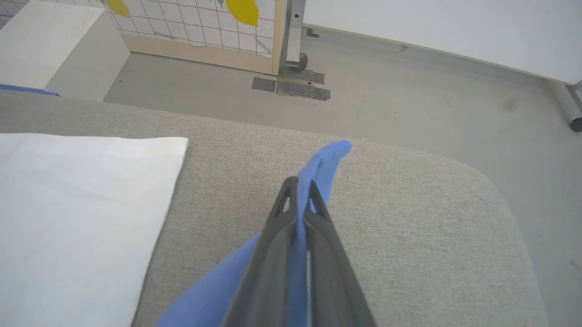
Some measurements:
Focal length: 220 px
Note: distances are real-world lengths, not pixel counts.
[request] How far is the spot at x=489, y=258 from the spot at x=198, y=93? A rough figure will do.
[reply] 72 centimeters
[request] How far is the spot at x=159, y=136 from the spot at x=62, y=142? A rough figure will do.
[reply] 8 centimeters
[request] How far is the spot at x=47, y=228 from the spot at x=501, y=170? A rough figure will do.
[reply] 97 centimeters
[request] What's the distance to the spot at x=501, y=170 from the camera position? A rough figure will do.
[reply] 67 centimeters
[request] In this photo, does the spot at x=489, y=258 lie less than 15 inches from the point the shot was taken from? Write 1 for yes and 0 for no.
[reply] 1
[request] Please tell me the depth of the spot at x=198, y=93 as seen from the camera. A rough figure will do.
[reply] 66 centimeters
